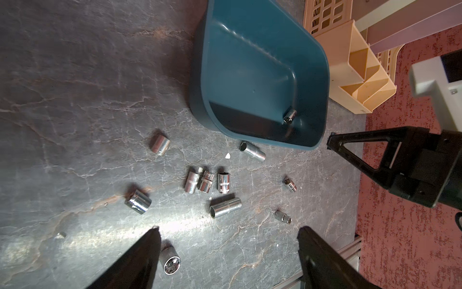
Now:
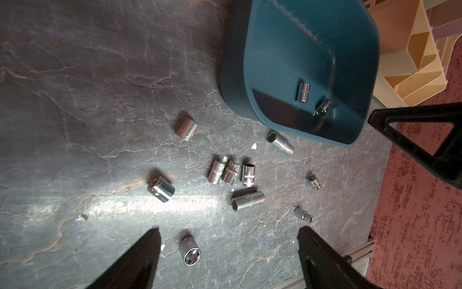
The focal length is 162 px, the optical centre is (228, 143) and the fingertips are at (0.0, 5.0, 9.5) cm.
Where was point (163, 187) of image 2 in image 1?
[140, 200]
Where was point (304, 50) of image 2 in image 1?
[266, 68]
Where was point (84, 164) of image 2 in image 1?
[63, 184]
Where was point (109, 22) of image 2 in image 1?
[84, 59]
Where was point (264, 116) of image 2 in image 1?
[226, 129]
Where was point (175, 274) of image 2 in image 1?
[157, 287]
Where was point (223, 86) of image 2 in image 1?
[192, 104]
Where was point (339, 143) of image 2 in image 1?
[308, 148]
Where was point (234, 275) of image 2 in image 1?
[219, 284]
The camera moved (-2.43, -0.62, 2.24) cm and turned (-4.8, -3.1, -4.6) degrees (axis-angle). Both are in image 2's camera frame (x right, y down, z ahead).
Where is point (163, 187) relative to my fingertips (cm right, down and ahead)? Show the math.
Same point in image 1: (140, 200)
Lens distortion: small
Without the rotation = (140, 200) rotated by (4.8, 3.1, 4.6) degrees = (149, 177)
Shift in x = 149 - 163 = -14 px
Pixels from centre = 149 - 228 = -79 px
Depth = (focal length · move right - pixels from centre · move ahead) / shift = (162 · (-2.43) - (-79) · 2.24) / (-14) = (-393.66 - (-176.96)) / (-14) = -216.7 / (-14) = 15.5 cm
Right of the camera ≈ -6.3 cm
Down from the camera ≈ 3.9 cm
Offset = (right, down, depth) - fingertips = (-6.3, 3.9, 15.5) - (0.0, 5.0, 9.5) = (-6.3, -1.1, 6.0) cm
Between the fingers? no
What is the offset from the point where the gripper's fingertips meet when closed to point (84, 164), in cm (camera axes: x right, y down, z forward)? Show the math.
Same point in image 1: (63, 184)
Lens distortion: small
Without the rotation = (63, 184) rotated by (4.8, 3.1, 4.6) degrees = (80, 156)
Shift in y = 156 - 164 = -8 px, too small to triangulate
Depth by eye ≈ 13.3 cm
Right of the camera = (x - centre x) · depth / focal length = (84 - 228) · 13.3 / 162 = -11.8 cm
Down from the camera = (y - centre y) · depth / focal length = (164 - 143) · 13.3 / 162 = 1.7 cm
Offset = (right, down, depth) - fingertips = (-11.8, 1.7, 13.3) - (0.0, 5.0, 9.5) = (-11.8, -3.3, 3.8) cm
Between the fingers? no
